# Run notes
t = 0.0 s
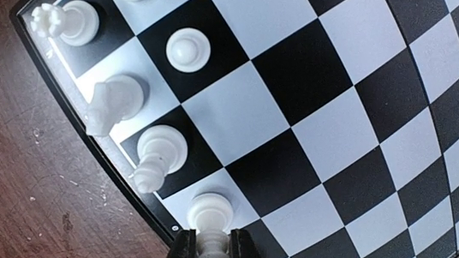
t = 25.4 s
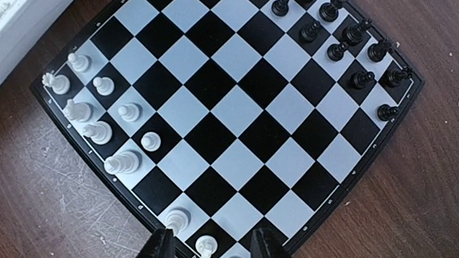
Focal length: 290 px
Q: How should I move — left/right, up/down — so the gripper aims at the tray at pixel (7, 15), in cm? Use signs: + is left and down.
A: (16.3, -6.5)
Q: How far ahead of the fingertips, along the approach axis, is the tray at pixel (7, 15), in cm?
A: 13.5
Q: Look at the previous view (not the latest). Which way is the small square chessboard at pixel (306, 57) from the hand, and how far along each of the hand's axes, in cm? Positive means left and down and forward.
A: (-3.6, -5.5, 4.1)
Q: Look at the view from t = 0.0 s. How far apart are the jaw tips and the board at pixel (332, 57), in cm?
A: 8.3
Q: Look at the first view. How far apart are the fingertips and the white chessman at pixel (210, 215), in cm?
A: 1.5
